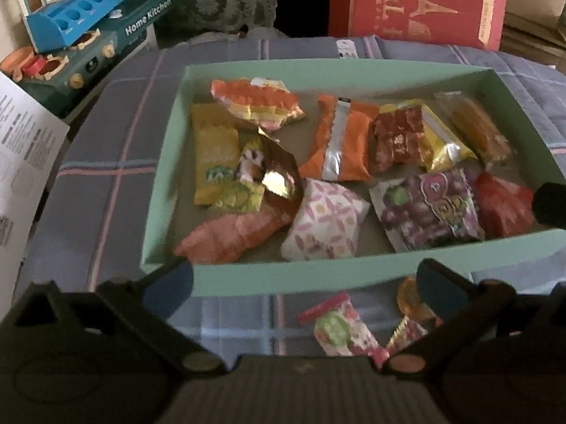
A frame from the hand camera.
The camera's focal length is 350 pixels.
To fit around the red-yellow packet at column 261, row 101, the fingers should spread 43 millimetres.
